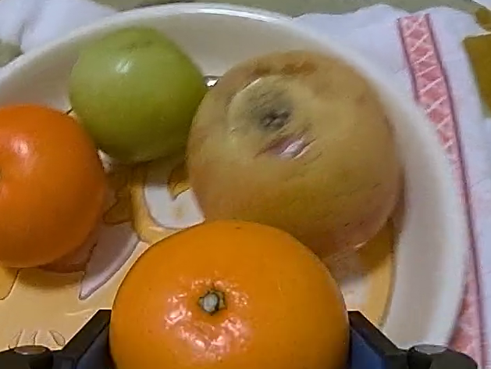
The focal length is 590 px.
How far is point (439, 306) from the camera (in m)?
0.16
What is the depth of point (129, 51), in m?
0.20
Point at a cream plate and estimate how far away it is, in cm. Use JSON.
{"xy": [432, 202], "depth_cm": 18.8}
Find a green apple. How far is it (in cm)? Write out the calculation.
Position in the image: (134, 94)
Edge pixels: (110, 157), (158, 30)
Span in pixels = √((158 − 110)² + (157 − 30)²) = 136 px
Actual span ≈ 4.9 cm
Distance from the camera = focal length × actual span ÷ span in pixels = 590 × 4.9 ÷ 136 = 21.3 cm
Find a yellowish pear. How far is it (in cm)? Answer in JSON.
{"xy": [294, 153], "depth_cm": 16.3}
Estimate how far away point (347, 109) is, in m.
0.17
